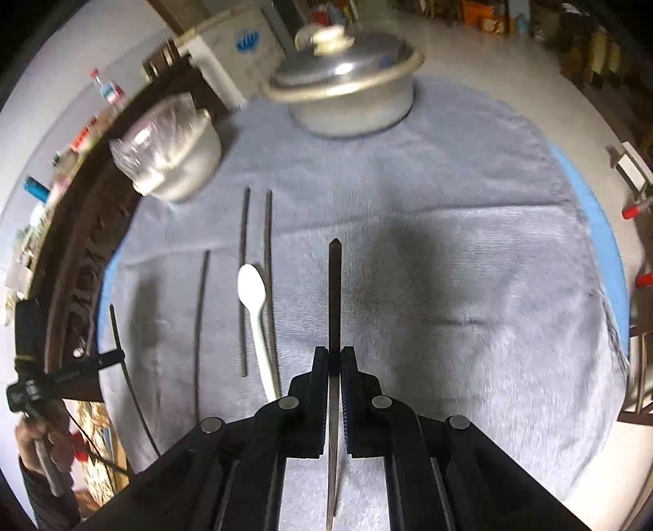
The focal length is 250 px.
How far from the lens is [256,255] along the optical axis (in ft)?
0.926

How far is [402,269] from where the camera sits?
0.746 feet

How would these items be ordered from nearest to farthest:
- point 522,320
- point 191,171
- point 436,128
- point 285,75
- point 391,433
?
1. point 391,433
2. point 522,320
3. point 285,75
4. point 436,128
5. point 191,171

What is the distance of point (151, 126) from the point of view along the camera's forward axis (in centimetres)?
23.8

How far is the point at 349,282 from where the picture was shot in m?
0.239

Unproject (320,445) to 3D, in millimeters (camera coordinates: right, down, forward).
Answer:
(-3, 50, 68)

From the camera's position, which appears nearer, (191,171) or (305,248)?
(305,248)

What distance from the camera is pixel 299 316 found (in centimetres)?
24.4

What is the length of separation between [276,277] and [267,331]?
0.192 feet

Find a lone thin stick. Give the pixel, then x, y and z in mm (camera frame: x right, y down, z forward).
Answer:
[198, 326], at (-163, 49, 278)

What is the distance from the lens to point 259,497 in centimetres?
4.2

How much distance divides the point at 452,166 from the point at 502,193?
0.067 metres

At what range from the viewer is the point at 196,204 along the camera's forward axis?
0.360 meters

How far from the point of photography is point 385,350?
0.210 m

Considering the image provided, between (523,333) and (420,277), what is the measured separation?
0.375 ft

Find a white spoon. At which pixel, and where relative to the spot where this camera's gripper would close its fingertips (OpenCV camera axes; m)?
(255,302), offset (-0.080, -0.020, 0.126)

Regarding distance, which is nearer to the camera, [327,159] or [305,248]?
[305,248]

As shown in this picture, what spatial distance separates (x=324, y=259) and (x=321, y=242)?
0.021 meters

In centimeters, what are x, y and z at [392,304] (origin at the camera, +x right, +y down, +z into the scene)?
(5.5, 1.5, 22.1)
